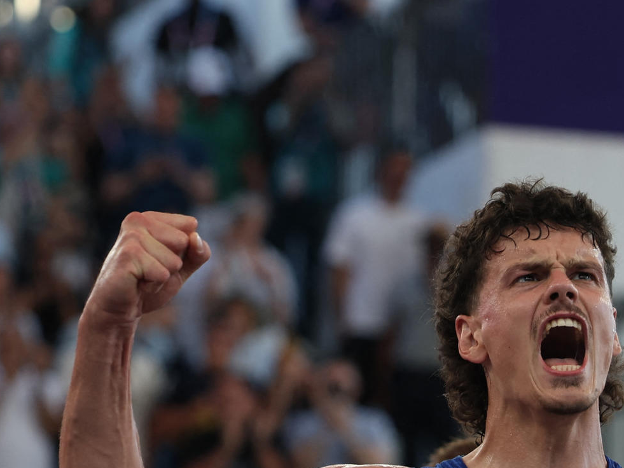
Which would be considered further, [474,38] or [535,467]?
[474,38]

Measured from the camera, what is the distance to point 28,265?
14.5 metres

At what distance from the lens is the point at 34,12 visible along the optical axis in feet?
66.4

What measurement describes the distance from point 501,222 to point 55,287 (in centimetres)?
927

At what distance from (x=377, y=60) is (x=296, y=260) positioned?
1.89 metres

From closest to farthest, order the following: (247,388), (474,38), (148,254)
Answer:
(148,254) → (247,388) → (474,38)

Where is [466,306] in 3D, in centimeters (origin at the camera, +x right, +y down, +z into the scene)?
(31, 15, 451)

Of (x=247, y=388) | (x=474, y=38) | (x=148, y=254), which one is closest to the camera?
(x=148, y=254)

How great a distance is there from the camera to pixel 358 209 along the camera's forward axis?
14352mm

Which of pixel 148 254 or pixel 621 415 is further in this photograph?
pixel 621 415

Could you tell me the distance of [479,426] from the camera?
4712 mm

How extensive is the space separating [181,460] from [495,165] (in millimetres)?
3777

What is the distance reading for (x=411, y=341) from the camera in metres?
14.3

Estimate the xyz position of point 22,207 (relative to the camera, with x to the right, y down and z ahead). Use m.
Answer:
(-1.96, -0.18, 15.01)

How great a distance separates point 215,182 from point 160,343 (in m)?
2.80

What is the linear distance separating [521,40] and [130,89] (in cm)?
400

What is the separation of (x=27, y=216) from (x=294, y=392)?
2875 millimetres

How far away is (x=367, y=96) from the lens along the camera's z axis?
16.7 m

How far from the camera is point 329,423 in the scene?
12755 mm

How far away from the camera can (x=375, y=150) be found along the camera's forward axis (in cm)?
1641

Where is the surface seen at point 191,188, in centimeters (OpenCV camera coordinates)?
(-80, -30, 1470)

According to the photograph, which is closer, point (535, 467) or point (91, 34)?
point (535, 467)

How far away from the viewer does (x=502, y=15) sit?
597 inches
